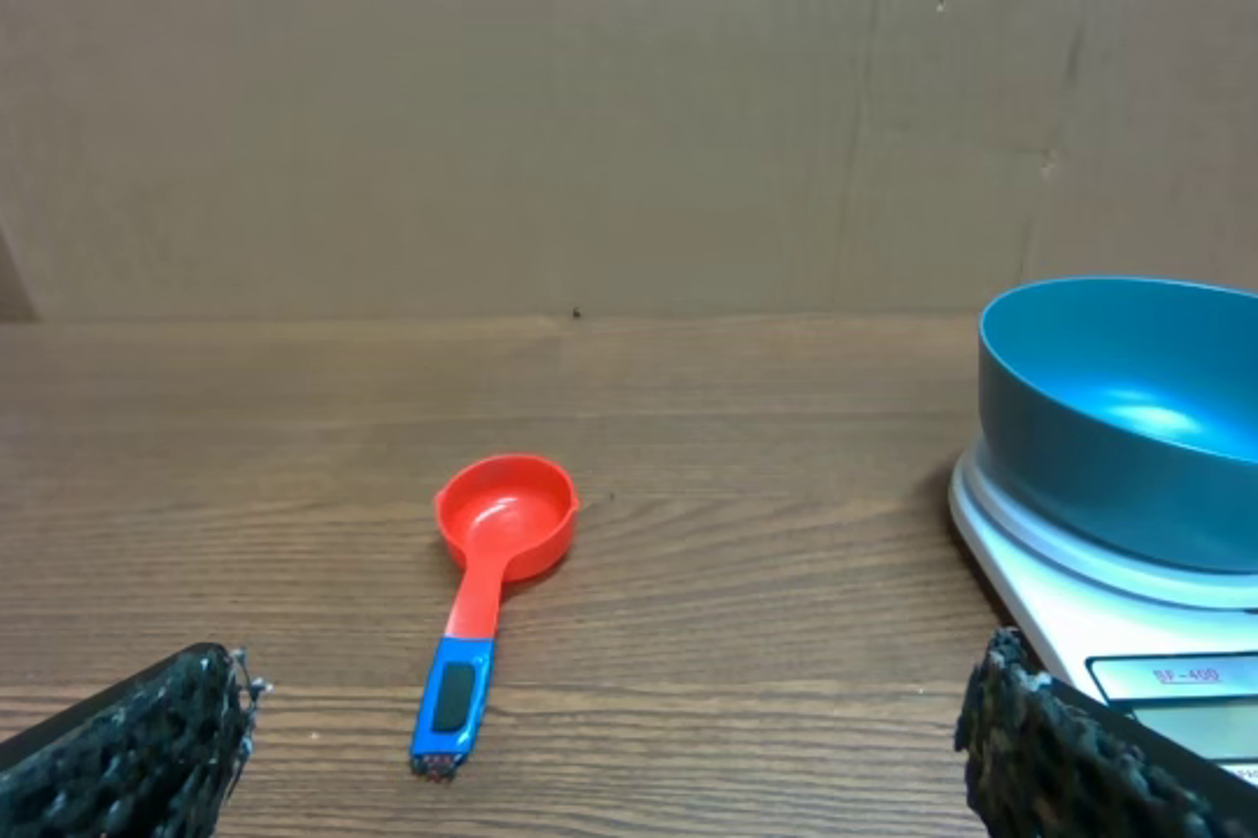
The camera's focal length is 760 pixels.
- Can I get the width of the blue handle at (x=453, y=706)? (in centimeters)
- ~2.3cm
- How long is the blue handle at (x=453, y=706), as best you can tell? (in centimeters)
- ~4.9cm
